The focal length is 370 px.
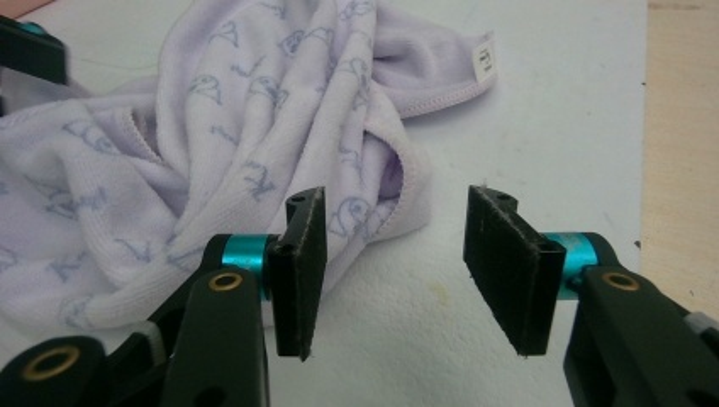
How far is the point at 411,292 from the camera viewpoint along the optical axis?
15.3 cm

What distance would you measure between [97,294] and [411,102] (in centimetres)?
17.0

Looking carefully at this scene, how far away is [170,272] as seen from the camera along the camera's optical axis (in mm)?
109

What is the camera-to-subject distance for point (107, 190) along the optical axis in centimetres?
13.2

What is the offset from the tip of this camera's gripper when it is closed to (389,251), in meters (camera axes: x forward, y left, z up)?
(0.053, -0.005, -0.015)

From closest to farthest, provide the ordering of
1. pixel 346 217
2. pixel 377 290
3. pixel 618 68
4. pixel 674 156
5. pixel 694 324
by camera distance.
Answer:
pixel 694 324 < pixel 346 217 < pixel 377 290 < pixel 674 156 < pixel 618 68

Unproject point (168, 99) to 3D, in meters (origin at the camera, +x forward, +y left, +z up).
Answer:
(0.180, 0.093, 0.051)

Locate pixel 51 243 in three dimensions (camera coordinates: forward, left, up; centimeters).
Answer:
(13.9, 11.6, -1.5)

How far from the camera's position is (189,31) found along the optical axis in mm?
205

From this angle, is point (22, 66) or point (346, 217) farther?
point (22, 66)

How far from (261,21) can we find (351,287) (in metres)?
0.159

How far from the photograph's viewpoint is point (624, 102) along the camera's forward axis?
0.218 metres

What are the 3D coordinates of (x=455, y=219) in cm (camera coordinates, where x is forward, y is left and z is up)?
(17.4, -4.6, -0.8)

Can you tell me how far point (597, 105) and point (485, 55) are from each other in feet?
0.238

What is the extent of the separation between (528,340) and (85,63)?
37.1 cm

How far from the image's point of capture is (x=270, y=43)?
203 millimetres

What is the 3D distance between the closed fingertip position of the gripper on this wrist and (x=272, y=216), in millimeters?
43

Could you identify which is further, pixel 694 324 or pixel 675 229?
pixel 675 229

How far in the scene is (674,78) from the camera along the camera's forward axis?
0.845 feet

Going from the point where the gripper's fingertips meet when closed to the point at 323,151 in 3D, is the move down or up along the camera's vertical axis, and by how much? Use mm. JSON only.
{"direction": "up", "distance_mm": 25}

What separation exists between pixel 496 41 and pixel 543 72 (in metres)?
0.047

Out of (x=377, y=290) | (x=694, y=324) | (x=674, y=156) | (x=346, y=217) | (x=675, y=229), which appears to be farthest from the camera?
(x=674, y=156)

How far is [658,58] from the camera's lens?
0.272 meters

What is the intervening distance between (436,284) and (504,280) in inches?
2.97

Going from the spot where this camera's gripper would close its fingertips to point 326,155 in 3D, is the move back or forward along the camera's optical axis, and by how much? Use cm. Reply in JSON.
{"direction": "forward", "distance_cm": 2.1}

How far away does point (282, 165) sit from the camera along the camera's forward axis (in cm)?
13.6

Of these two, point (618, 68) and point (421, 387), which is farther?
point (618, 68)
